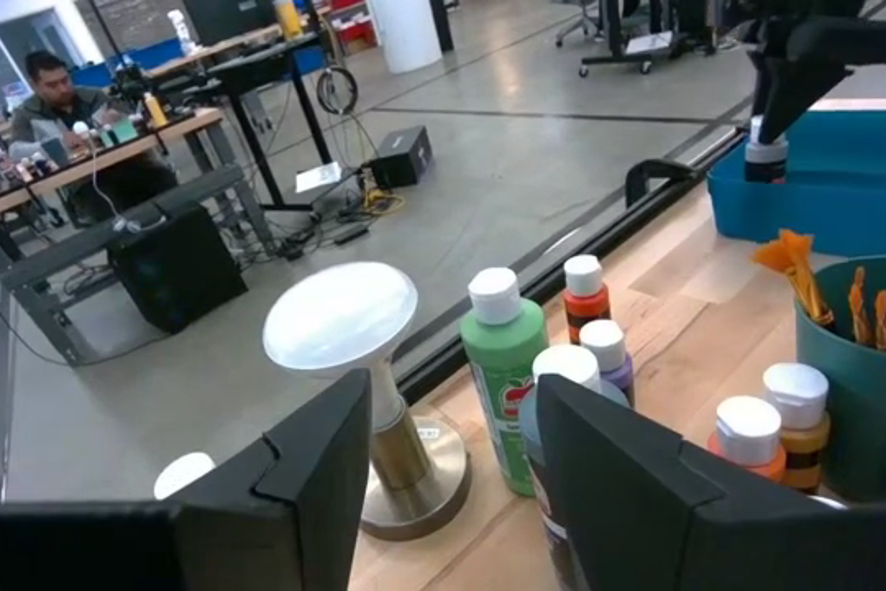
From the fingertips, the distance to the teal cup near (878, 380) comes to 9.8 in.
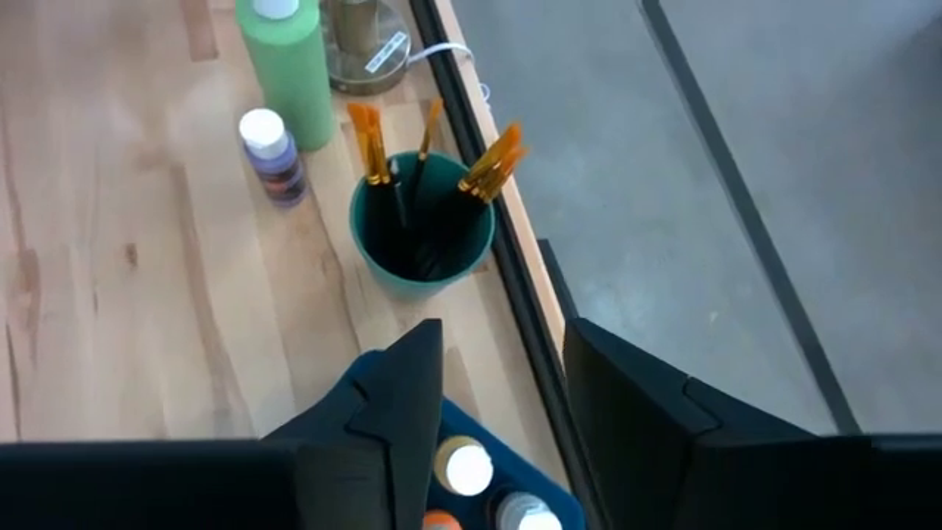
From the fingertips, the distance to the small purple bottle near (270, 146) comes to 10.4 in.
